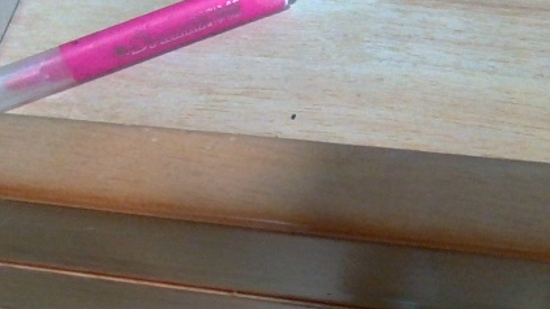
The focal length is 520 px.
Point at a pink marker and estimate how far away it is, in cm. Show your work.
Position in the image: (38, 76)
Edge pixels: (128, 21), (143, 60)
Size in the image = sqrt((143 - 128)**2 + (60 - 21)**2) = 42 px
Real size ~ 1.5 cm
Distance from the camera = focal length * real size / size in the image = 520 * 1.5 / 42 = 18.6 cm
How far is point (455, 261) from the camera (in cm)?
7.3
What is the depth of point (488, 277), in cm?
7.8
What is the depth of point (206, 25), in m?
0.202
